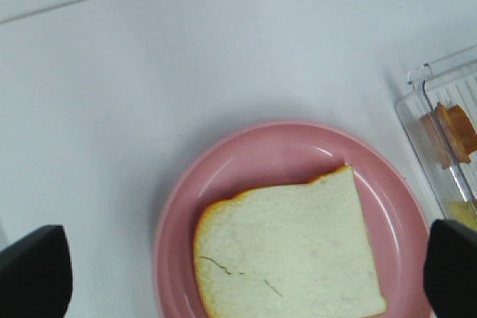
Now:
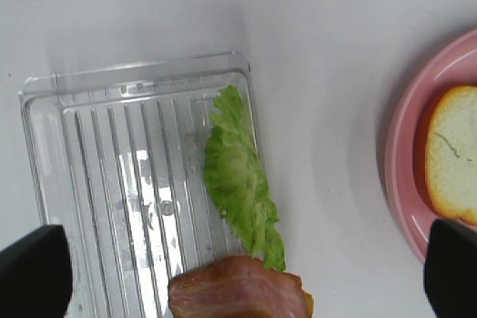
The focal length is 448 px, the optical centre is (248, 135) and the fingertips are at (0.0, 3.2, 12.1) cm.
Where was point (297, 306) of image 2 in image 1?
out of view
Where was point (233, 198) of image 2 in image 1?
out of view
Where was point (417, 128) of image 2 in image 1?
[187, 254]
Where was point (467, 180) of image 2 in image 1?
[245, 295]
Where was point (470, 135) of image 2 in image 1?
[235, 248]
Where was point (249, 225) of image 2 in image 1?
out of view
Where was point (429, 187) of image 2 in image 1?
[208, 314]
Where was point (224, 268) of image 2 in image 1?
out of view
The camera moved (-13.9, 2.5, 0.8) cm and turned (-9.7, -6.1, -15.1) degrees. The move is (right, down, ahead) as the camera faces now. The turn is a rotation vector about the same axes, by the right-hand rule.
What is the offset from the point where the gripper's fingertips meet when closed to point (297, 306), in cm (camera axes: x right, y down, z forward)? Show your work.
Match in image 1: out of view, so can't triangulate
Estimated depth: about 25.0 cm
Right of the camera = (x - centre x) * depth / focal length = (297 - 248) * 25.0 / 448 = 2.7 cm
Down from the camera = (y - centre y) * depth / focal length = (306 - 135) * 25.0 / 448 = 9.5 cm
From the fingertips = (right, down, depth) - fingertips = (2.7, 9.5, 25.0) - (0.0, 3.2, 12.1) = (2.7, 6.3, 12.9) cm
Between the fingers? no
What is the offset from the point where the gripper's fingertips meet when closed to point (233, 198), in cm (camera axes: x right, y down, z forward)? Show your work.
Match in image 1: out of view, so can't triangulate
Estimated depth: about 30.3 cm
Right of the camera = (x - centre x) * depth / focal length = (233 - 248) * 30.3 / 448 = -1.0 cm
Down from the camera = (y - centre y) * depth / focal length = (198 - 135) * 30.3 / 448 = 4.3 cm
From the fingertips = (right, down, depth) - fingertips = (-1.0, 4.3, 30.3) - (0.0, 3.2, 12.1) = (-1.0, 1.1, 18.2) cm
Between the fingers? no
